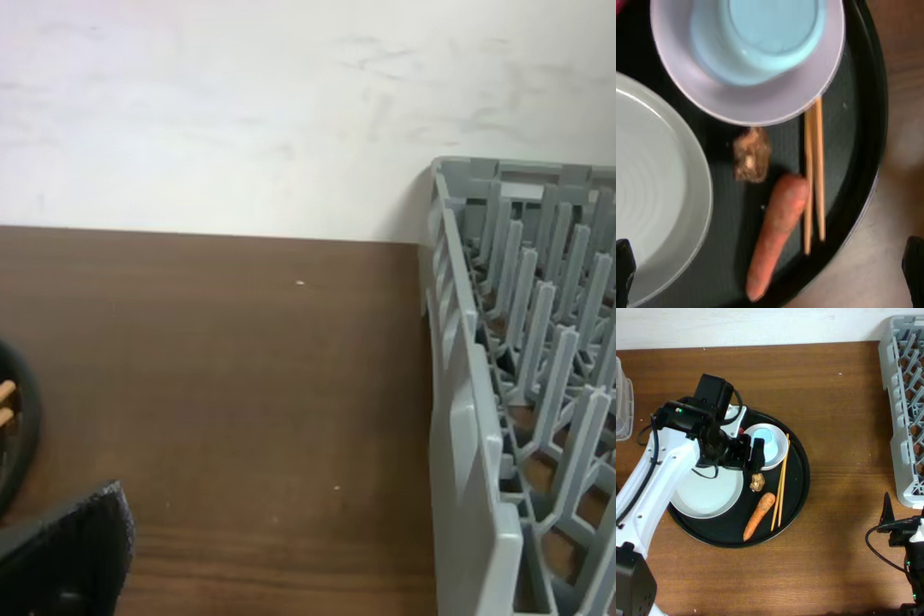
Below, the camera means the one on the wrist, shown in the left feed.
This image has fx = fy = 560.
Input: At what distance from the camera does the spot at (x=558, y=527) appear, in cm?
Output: 27.3 cm
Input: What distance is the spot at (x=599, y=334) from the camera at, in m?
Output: 0.438 m
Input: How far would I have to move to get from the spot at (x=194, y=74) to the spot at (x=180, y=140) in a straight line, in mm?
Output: 68 mm
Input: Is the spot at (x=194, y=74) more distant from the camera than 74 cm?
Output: no
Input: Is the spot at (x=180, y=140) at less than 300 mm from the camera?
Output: no
